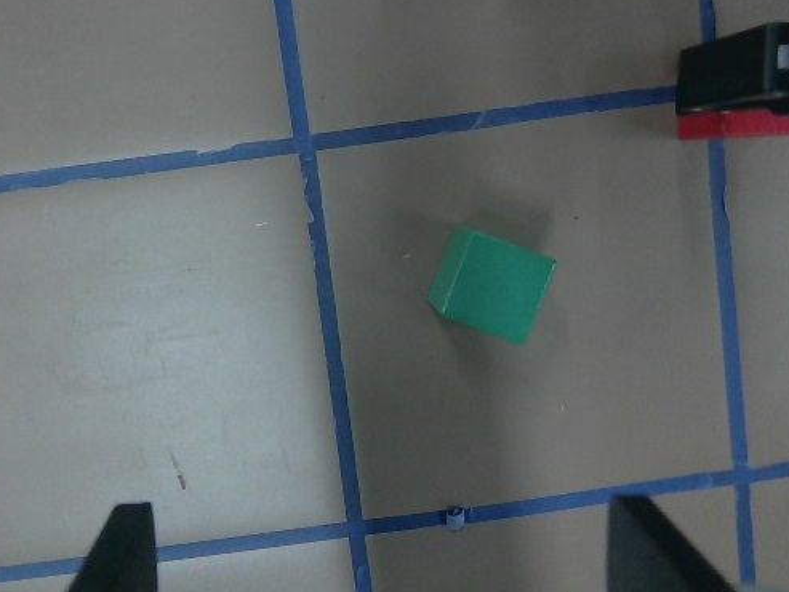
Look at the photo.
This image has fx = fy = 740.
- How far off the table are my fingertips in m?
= 0.285
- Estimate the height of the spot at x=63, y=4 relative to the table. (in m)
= 0.000
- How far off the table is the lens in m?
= 0.438
